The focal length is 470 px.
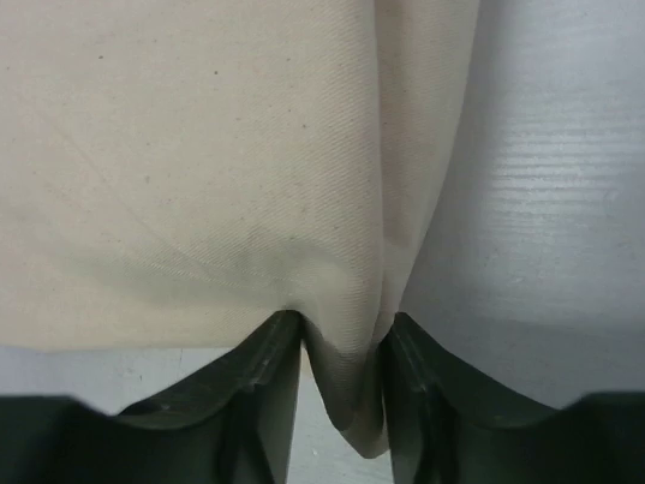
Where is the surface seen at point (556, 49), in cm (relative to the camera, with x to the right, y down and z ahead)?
(6.2, -5.1, 12.5)

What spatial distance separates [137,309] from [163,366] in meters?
0.057

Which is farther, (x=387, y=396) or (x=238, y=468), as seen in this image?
(x=387, y=396)

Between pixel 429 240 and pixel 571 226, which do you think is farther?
pixel 429 240

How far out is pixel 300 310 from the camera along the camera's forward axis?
0.134m

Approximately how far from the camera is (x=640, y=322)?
12.0cm

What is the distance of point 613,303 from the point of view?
0.123 meters

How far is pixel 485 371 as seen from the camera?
0.143 m

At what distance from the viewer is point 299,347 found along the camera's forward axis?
139 mm

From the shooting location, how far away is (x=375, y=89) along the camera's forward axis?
0.375 ft

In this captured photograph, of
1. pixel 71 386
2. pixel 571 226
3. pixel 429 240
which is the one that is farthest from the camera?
pixel 71 386

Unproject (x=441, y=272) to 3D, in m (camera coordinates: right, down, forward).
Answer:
(0.037, 0.010, 0.147)

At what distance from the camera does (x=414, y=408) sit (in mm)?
91

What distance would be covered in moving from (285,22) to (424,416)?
98 mm

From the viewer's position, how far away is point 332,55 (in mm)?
114

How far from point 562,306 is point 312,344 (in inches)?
2.77

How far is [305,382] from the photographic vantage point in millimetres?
181

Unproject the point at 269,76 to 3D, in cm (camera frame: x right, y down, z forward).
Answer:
(-1.4, -4.3, 12.6)

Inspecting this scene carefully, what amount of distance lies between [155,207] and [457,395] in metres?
0.119

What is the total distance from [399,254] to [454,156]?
0.118ft

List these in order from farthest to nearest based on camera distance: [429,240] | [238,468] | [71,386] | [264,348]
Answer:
[71,386] → [429,240] → [264,348] → [238,468]

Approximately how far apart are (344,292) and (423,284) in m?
0.044

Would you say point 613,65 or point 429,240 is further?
point 429,240
